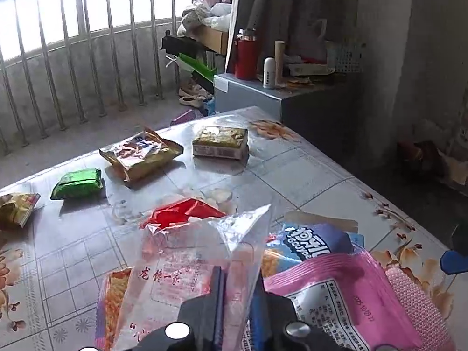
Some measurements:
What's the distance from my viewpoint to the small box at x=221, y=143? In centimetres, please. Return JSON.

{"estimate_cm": 39.4}

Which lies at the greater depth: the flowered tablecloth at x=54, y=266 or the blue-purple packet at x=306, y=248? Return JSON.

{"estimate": "flowered tablecloth"}

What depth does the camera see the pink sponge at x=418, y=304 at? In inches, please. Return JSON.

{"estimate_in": 7.5}

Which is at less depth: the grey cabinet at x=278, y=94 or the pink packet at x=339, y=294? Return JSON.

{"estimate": "pink packet"}

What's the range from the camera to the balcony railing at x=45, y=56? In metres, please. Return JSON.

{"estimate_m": 1.306}

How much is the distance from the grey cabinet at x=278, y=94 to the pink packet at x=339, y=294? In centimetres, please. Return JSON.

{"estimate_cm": 79.2}

